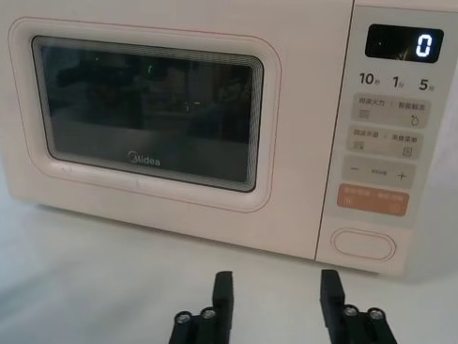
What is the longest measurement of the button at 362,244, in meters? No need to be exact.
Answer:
0.06
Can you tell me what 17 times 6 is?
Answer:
It's 102.
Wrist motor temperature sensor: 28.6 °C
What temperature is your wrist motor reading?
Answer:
My wrist motor is reading 28.6 °C.
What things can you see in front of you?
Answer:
I can see a microwave oven on a white surface and the two dark fingers of my gripper.
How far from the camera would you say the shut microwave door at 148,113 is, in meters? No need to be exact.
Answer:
0.35
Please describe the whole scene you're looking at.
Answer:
A pale Midea microwave with its door closed stands on a plain white surface. Its control panel is on the right, with a lit display at the top and an orange button lower down. My two black gripper fingers reach in from the bottom of the view.
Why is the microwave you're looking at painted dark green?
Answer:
It isn't dark green; its body is a pale, pinkish-white colour.
